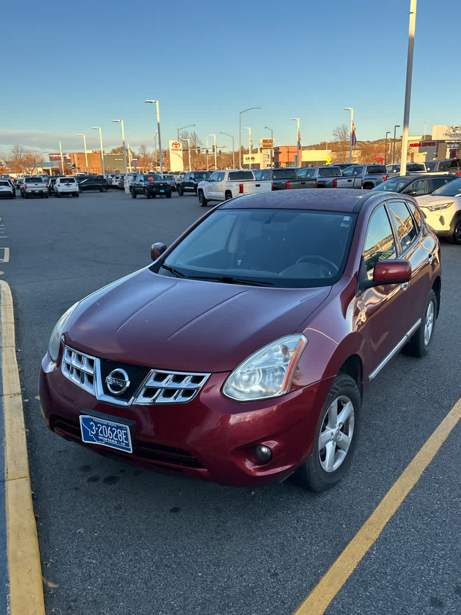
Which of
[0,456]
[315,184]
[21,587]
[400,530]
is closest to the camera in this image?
[21,587]

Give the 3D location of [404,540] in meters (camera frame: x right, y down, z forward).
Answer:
(0.91, 1.22, 2.88)

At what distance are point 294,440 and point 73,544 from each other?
50.6 inches

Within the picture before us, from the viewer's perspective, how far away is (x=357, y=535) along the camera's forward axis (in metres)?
2.92

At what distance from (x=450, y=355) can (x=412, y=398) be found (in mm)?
1295

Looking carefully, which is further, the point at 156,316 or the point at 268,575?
the point at 156,316

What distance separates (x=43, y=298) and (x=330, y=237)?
220 inches

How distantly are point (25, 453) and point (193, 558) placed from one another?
147cm

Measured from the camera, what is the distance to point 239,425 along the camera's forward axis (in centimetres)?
263

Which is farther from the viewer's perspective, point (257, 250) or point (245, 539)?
point (257, 250)

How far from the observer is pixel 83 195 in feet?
166

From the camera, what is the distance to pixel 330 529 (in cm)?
296

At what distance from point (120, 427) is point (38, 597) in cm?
82

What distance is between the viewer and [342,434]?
330 centimetres

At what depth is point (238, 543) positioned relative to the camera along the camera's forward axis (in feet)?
9.40

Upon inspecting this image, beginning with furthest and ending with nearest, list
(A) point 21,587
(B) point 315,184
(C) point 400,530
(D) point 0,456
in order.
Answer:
1. (B) point 315,184
2. (D) point 0,456
3. (C) point 400,530
4. (A) point 21,587

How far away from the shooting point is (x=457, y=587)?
8.35ft

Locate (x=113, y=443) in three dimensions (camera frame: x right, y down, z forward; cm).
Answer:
(-60, 70, 283)

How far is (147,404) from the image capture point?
2710mm

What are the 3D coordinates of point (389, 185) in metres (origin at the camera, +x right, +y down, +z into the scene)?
(4.79, -3.68, 16.77)

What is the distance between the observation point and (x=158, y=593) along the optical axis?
8.30 ft

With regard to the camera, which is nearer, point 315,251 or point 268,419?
point 268,419

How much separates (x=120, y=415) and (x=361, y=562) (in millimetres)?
1409
